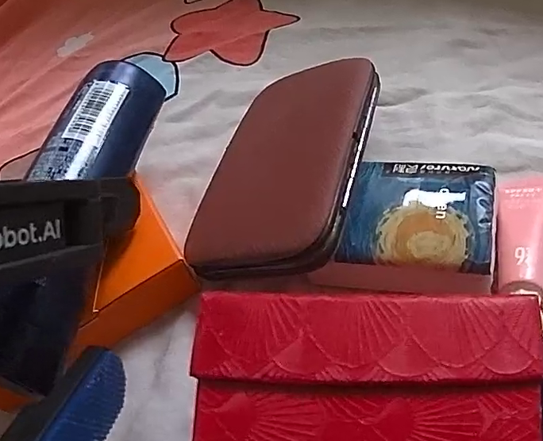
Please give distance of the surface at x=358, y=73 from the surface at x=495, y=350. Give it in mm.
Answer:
A string stretched from the surface at x=358, y=73 to the surface at x=495, y=350 would measure 138 millimetres.
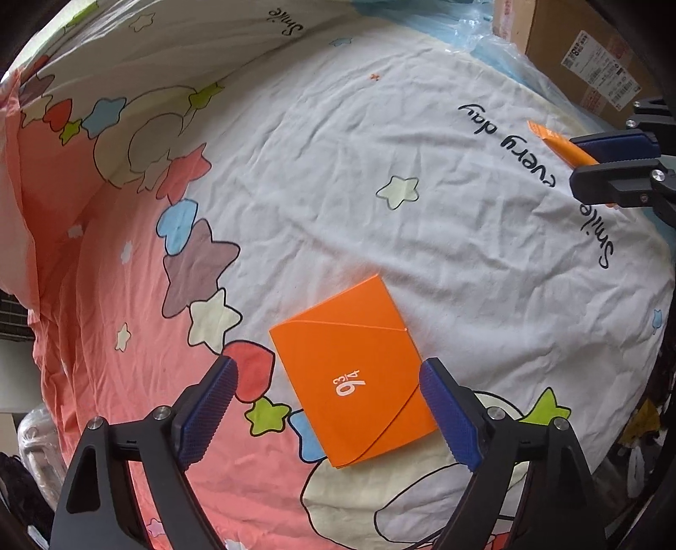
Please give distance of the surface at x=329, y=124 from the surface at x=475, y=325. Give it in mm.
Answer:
A string stretched from the surface at x=329, y=124 to the surface at x=475, y=325 would measure 211 millimetres.
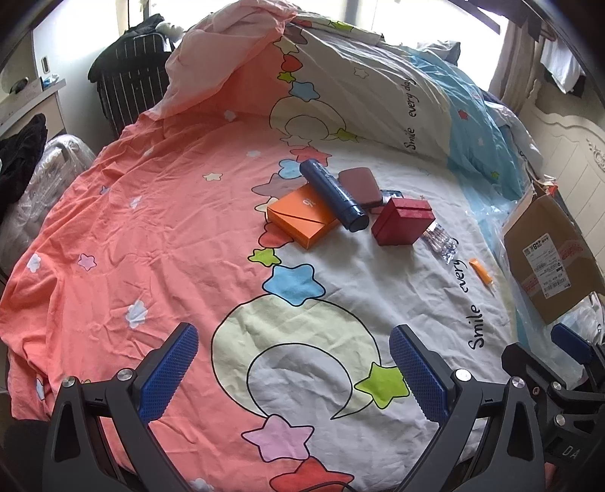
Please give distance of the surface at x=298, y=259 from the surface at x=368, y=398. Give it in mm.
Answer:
A string stretched from the surface at x=298, y=259 to the surface at x=368, y=398 would measure 186 millimetres.
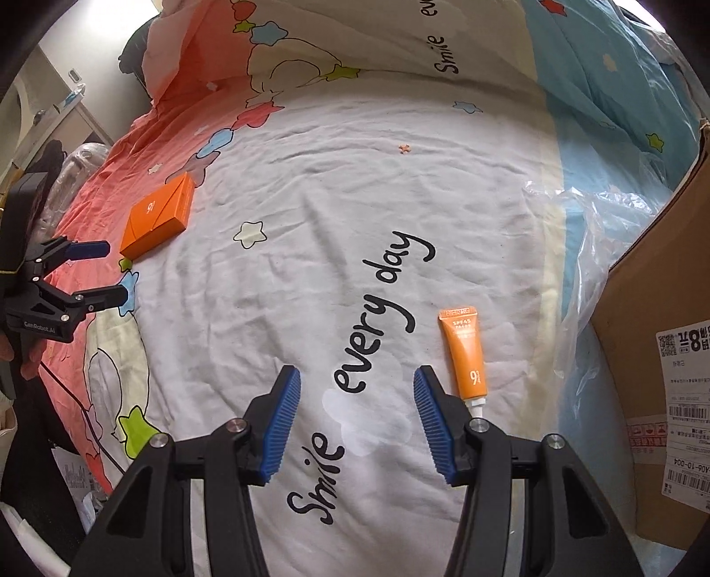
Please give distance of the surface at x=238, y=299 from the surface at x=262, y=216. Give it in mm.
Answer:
A string stretched from the surface at x=238, y=299 to the surface at x=262, y=216 would measure 79 millimetres.
